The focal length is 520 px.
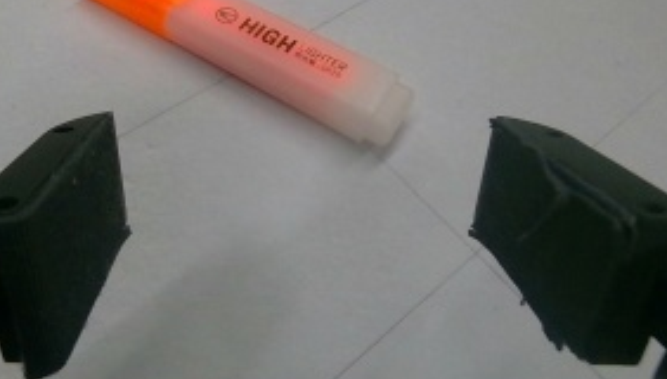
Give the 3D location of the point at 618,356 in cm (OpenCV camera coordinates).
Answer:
(4.3, 2.5, 8.4)

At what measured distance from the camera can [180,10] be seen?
0.162m

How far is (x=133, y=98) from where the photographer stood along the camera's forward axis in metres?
0.157

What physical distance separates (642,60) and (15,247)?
21.5 centimetres

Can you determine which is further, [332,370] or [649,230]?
[332,370]

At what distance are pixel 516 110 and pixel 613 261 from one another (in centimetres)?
11.3

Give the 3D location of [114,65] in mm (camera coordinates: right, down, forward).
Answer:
(-72, -41, 162)

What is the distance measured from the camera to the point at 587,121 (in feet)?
0.603

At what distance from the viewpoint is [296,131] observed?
16.2cm

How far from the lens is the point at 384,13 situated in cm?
19.4

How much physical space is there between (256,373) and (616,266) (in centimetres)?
8.3

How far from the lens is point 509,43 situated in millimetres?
196

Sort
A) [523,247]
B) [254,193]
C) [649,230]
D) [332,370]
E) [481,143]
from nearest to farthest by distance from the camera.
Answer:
[649,230]
[523,247]
[332,370]
[254,193]
[481,143]

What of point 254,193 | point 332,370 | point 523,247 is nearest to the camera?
point 523,247

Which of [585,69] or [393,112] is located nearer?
[393,112]

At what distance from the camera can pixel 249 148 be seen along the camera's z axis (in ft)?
0.512

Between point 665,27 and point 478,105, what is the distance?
0.092 m

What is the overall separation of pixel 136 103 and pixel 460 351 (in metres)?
0.119

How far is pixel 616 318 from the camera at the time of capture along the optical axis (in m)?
0.080

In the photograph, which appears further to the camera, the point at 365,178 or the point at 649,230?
the point at 365,178

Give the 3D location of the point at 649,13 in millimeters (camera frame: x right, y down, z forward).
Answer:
(121, -69, 217)

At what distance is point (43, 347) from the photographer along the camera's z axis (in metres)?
0.072
